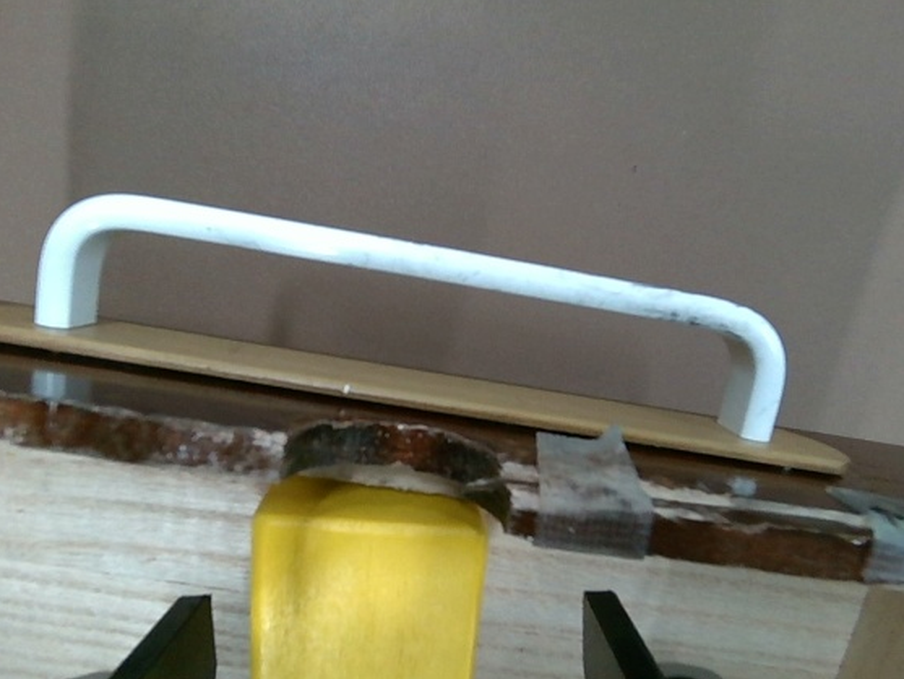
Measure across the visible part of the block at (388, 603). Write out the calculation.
Physical span ≈ 4.7 cm
Opposite edges: (253, 596), (481, 608)
Span in pixels = sqrt((481 - 253)^2 + (608 - 596)^2) = 228 px
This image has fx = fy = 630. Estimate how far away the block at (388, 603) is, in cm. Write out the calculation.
Distance = focal length * physical span / span in pixels = 630 * 4.7 / 228 = 13.0 cm
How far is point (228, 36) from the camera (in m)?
0.24
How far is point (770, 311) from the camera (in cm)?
28.3
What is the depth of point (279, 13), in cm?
24.2
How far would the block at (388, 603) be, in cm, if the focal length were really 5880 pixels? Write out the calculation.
Distance = focal length * physical span / span in pixels = 5880 * 4.7 / 228 = 121.2 cm
